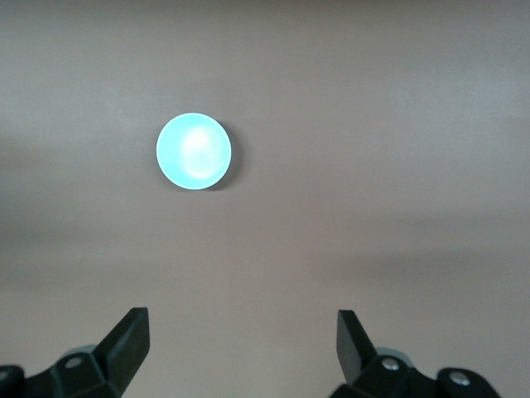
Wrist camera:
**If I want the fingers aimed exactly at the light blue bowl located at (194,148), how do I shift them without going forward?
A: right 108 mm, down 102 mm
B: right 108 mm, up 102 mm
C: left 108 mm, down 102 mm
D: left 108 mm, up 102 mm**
D

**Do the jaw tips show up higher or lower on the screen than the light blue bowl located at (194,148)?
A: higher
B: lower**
B

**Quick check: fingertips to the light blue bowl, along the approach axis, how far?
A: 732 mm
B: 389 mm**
B

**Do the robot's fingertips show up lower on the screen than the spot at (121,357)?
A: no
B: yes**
A

